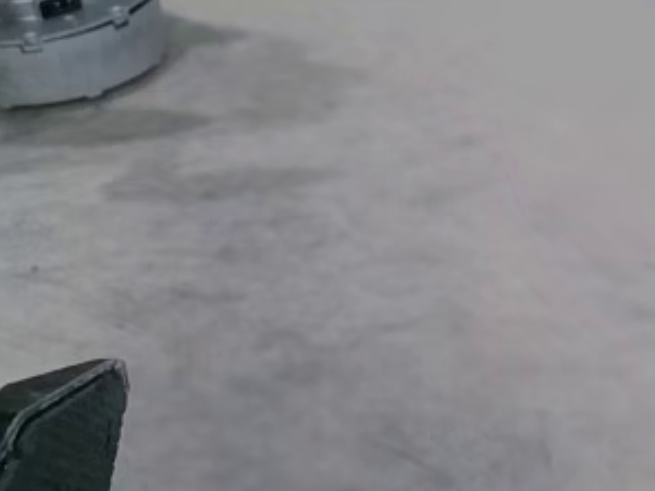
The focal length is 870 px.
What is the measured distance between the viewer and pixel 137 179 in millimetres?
292

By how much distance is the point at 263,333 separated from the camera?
0.22 meters

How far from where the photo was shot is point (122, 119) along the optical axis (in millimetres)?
328

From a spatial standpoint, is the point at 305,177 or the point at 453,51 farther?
the point at 453,51

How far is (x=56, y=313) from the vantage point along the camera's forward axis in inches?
9.37

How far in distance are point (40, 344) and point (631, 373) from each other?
14.9 centimetres

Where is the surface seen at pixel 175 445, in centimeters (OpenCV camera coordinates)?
(-3.4, 4.5, 19.2)

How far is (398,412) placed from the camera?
0.20 m

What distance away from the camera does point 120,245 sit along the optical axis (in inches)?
10.27

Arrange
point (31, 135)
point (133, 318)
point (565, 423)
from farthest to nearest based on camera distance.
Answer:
point (31, 135) → point (133, 318) → point (565, 423)

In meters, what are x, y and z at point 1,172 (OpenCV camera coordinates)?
(-0.112, -0.025, 0.304)

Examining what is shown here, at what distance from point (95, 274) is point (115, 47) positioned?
11.5 cm

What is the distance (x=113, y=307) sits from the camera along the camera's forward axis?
0.778 feet

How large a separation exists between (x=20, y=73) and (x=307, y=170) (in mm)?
117

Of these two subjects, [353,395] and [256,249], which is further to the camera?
[256,249]

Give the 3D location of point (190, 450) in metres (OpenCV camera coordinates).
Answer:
(-0.030, 0.046, 0.191)

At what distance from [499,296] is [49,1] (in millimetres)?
195

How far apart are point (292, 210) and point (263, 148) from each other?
42 millimetres

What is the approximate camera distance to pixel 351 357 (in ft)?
0.69

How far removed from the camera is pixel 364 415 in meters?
0.20

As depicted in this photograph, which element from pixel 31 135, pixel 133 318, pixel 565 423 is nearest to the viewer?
pixel 565 423

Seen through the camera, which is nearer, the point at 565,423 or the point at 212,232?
the point at 565,423

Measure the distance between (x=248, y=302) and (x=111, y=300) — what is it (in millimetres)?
39
